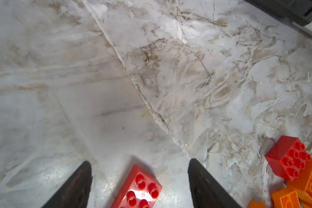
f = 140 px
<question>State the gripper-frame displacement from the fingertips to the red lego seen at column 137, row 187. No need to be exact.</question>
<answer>0 in to the left, 2 in down, 1 in forward</answer>
